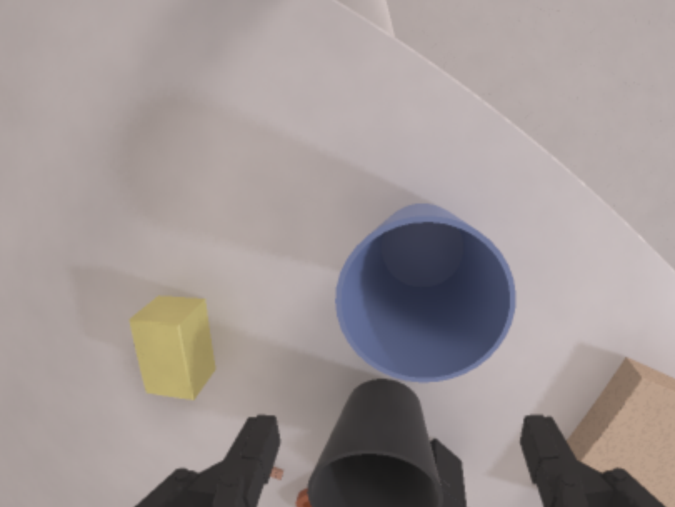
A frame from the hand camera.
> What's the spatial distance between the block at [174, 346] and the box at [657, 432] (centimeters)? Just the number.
39.8
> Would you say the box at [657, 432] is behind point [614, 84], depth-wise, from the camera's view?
No.
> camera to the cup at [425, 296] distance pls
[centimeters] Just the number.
31.5
